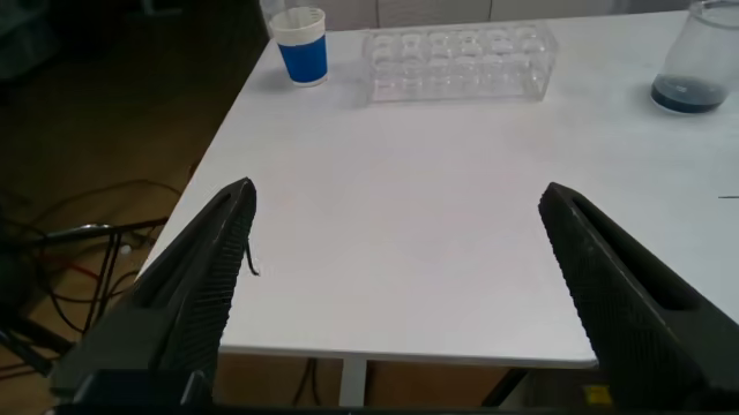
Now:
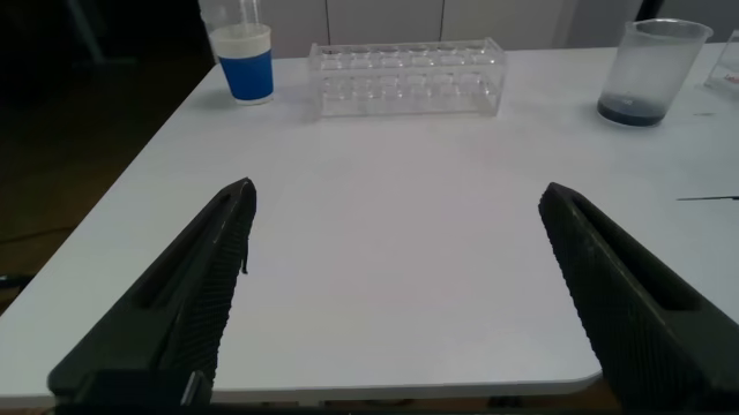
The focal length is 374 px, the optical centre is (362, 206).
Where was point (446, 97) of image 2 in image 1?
[493, 82]
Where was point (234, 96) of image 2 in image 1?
[292, 78]
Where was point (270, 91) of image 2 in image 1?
[325, 73]
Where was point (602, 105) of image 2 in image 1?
[655, 90]
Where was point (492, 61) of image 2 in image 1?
[542, 48]
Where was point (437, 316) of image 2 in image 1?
[471, 300]
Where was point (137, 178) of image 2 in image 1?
[215, 163]
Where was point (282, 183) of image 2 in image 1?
[339, 171]
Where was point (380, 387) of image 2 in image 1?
[422, 355]
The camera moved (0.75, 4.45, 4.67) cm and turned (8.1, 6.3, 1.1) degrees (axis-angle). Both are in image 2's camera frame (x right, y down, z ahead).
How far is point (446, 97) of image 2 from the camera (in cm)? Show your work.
In image 1: (493, 82)
Lens distortion: small
Corrected for the turn = (493, 82) rotated by (-8.1, -6.3, -1.1) degrees = (443, 139)
Parallax in y = 139 - 97 = 42 px
Pixels from centre = 139 - 206 = -67 px
Depth = (focal length * move down - pixels from centre * move ahead) / parallax = (374 * 4.45 - (-67) * 4.67) / 42 = (1664.3 - (-312.89)) / 42 = 1977.19 / 42 = 47.1 cm
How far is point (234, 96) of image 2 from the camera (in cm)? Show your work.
In image 1: (292, 78)
Lens distortion: small
Corrected for the turn = (292, 78) rotated by (-8.1, -6.3, -1.1) degrees = (250, 134)
Parallax in y = 134 - 96 = 38 px
Pixels from centre = 134 - 206 = -72 px
Depth = (focal length * move down - pixels from centre * move ahead) / parallax = (374 * 4.45 - (-72) * 4.67) / 38 = (1664.3 - (-336.24)) / 38 = 2000.54 / 38 = 52.6 cm
